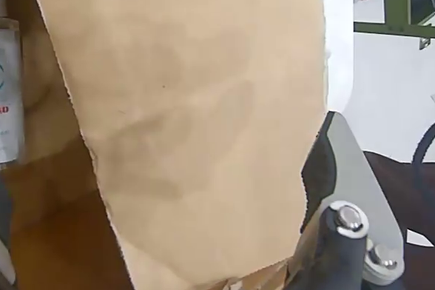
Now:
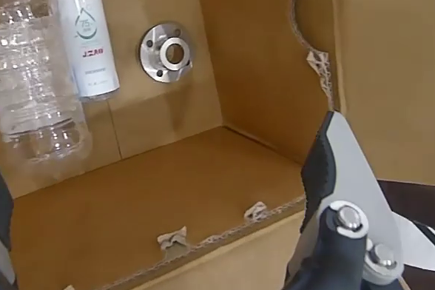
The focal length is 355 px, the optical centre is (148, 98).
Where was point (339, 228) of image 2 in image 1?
on the gripper
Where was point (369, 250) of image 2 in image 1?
on the gripper
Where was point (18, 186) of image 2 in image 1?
out of view
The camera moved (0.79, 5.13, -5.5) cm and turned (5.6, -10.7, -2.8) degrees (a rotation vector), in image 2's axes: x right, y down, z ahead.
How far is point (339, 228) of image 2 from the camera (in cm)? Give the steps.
In image 1: it moves with the camera, so can't triangulate
Depth ≈ 8.1 cm
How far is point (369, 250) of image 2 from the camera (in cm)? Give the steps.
In image 1: it moves with the camera, so can't triangulate
Depth ≈ 8.2 cm
